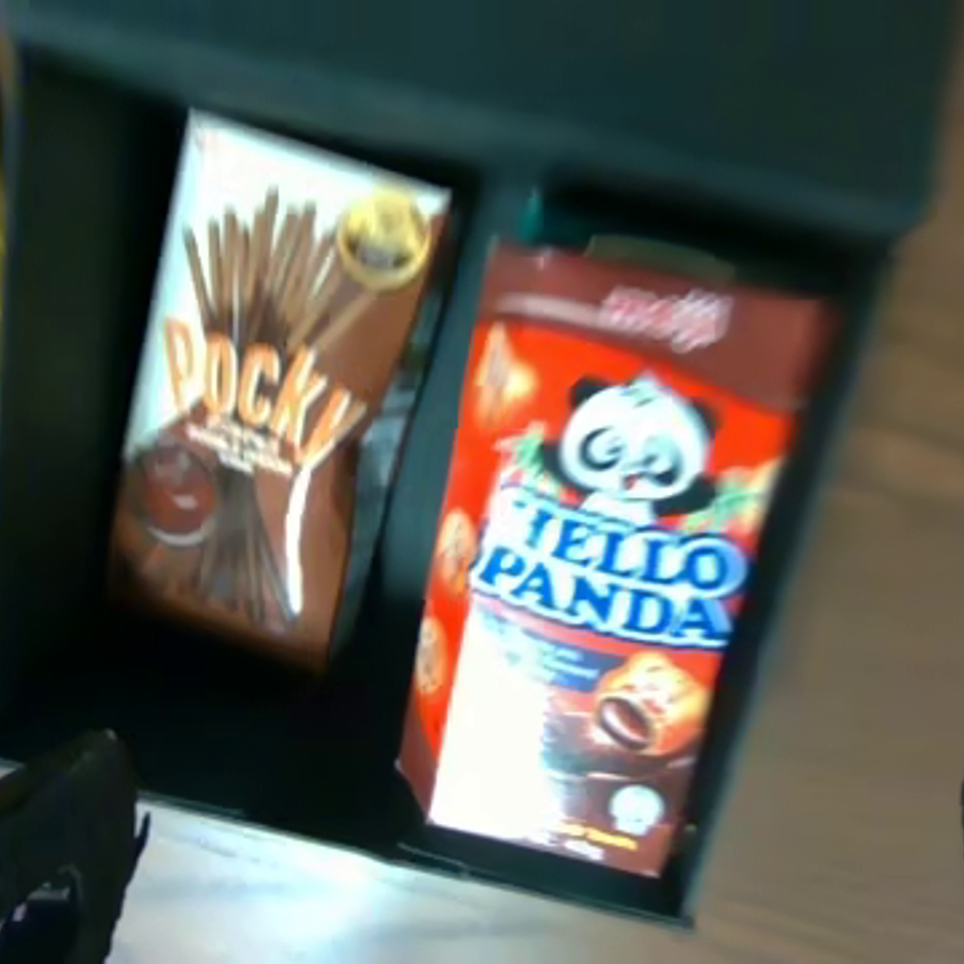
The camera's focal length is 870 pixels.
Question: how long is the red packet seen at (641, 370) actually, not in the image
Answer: 13.6 cm

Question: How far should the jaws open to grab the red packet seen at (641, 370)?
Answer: 7.2 cm

